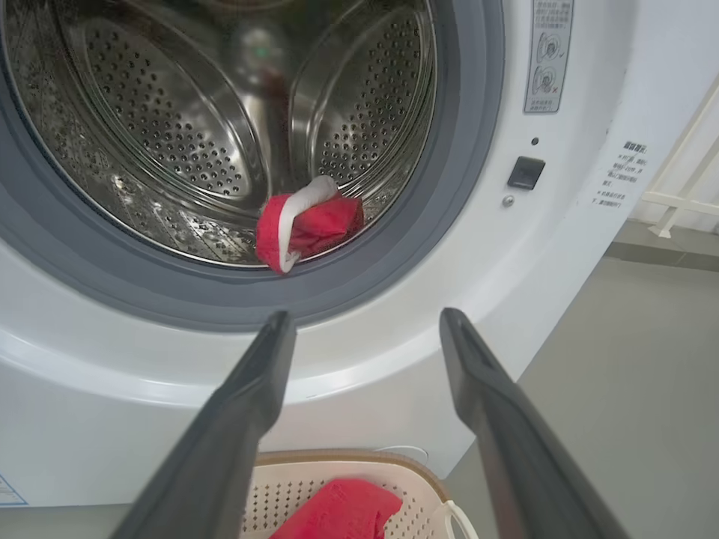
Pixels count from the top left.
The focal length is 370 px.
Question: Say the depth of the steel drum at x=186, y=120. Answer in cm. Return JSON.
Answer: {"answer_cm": 54.7}

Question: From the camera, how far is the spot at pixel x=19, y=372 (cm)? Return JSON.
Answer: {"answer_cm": 27.4}

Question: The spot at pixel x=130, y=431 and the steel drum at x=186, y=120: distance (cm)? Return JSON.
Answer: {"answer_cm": 42.9}

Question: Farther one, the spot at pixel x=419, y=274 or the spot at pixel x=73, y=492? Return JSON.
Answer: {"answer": "spot at pixel x=73, y=492"}

